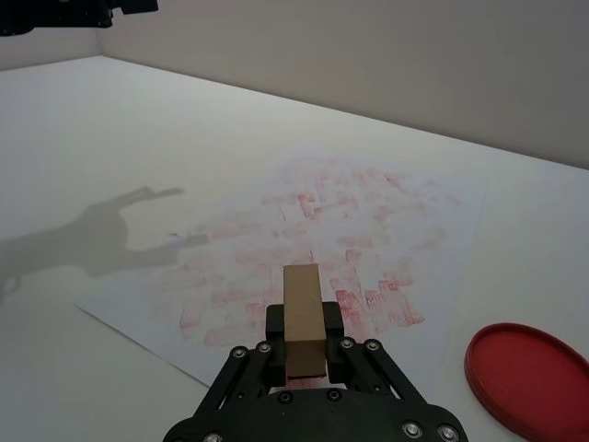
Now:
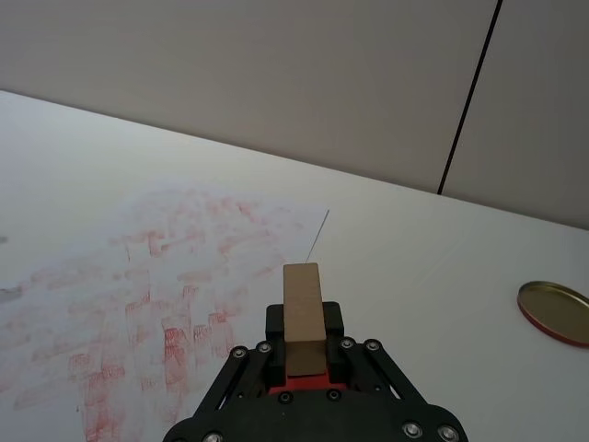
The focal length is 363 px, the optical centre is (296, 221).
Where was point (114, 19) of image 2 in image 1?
out of view
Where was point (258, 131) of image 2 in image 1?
[393, 104]
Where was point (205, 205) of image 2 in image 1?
[350, 174]
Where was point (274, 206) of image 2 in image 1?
[423, 180]
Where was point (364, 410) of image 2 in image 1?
on the gripper
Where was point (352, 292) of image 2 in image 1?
[536, 276]
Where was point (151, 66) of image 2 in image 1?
[286, 38]
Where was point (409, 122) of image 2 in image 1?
[587, 92]
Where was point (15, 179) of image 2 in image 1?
[167, 139]
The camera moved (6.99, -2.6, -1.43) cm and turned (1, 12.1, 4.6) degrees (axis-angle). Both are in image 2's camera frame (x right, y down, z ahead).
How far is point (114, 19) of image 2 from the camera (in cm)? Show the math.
Match in image 1: out of view, so can't triangulate
Depth: about 53.6 cm
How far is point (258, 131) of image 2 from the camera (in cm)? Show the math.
Match in image 1: (393, 104)
Lens distortion: small
With the camera's turn undone = (393, 104) rotated by (-1, -12.1, -4.6) degrees = (305, 110)
Disparity in x = 305 - 258 = 47 px
Pixels from centre = 305 - 296 = 9 px
Depth = (focal length * move right - pixels from centre * move ahead) / disparity = (363 * 6.99 - 9 * (-1.43)) / 47 = (2537.37 - (-12.87)) / 47 = 2550.24 / 47 = 54.3 cm
